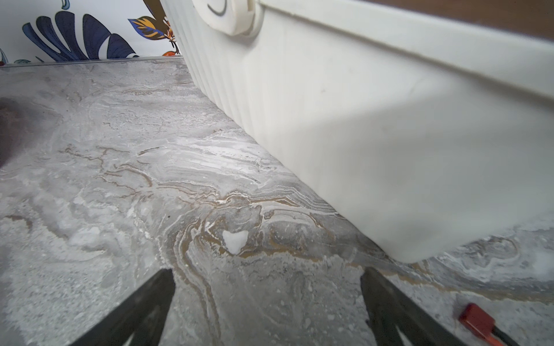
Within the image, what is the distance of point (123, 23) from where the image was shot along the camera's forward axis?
37.9 centimetres

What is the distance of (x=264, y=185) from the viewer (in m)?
0.185

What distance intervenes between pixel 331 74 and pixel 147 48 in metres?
0.473

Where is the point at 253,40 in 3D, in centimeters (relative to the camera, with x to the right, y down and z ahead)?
(-0.9, -7.3, 11.8)

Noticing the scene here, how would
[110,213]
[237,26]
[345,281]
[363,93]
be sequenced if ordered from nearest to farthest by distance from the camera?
[363,93] < [237,26] < [345,281] < [110,213]

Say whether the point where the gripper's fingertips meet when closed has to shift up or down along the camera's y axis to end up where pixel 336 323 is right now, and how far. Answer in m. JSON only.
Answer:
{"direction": "down", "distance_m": 0.040}

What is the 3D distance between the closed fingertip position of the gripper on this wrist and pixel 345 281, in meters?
0.070

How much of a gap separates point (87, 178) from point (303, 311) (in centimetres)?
23.7

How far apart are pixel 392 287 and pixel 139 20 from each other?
1.737 feet

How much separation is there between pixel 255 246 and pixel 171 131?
17.1cm

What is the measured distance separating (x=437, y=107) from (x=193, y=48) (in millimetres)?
207

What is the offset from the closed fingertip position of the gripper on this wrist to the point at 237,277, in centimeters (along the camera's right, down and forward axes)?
(-2.3, 2.2, 4.5)

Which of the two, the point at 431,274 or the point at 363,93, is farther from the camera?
the point at 431,274

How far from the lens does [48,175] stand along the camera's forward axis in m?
0.207

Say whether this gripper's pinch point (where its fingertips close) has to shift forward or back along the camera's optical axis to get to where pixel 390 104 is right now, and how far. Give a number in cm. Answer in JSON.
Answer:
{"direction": "back", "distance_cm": 2.1}

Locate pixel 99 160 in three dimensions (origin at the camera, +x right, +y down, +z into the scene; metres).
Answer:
(-0.189, -0.009, 0.216)

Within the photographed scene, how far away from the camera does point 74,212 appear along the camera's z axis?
0.586ft

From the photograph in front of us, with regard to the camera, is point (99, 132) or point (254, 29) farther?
point (99, 132)

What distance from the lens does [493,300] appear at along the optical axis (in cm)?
12.5

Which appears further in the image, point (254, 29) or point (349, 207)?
point (349, 207)

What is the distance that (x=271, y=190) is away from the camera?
18.1 cm

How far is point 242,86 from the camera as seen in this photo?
0.517 ft

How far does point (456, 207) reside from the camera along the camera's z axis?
7.9cm

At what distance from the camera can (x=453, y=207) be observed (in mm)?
80

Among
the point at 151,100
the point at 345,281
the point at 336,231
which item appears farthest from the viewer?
the point at 151,100

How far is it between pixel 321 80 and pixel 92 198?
0.742 feet

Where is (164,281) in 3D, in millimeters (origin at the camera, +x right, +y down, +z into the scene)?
(-46, 47, 86)
